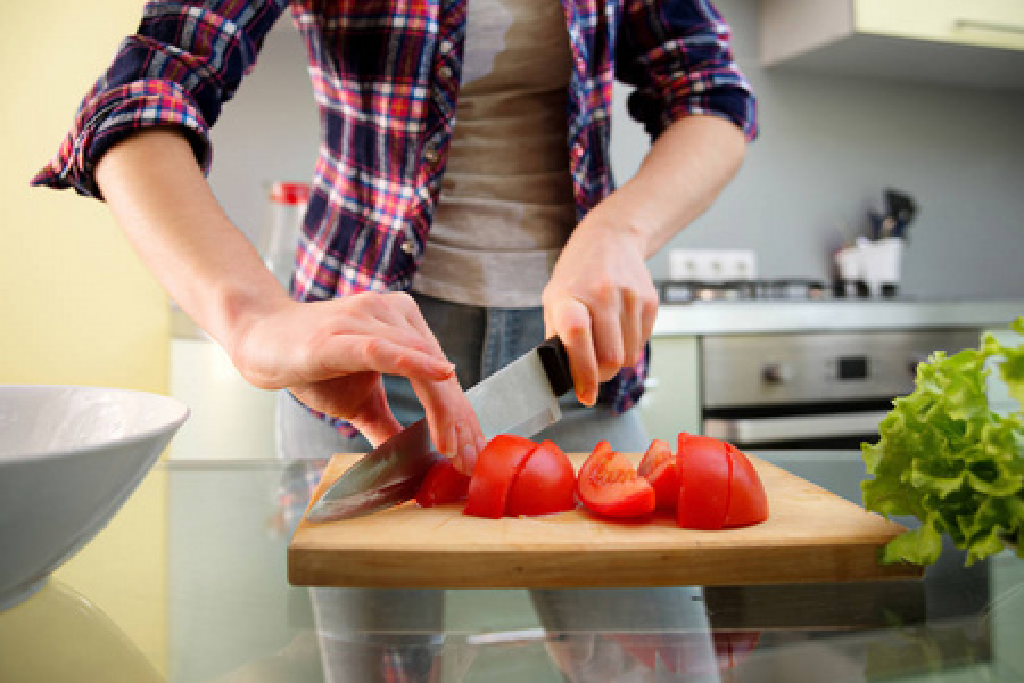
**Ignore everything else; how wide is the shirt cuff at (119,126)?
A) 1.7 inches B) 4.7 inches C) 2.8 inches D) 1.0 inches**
B)

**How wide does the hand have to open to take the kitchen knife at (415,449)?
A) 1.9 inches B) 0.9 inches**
A)

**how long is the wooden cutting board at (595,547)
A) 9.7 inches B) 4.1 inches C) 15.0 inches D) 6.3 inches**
C)

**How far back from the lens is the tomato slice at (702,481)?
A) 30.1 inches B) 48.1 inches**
A)

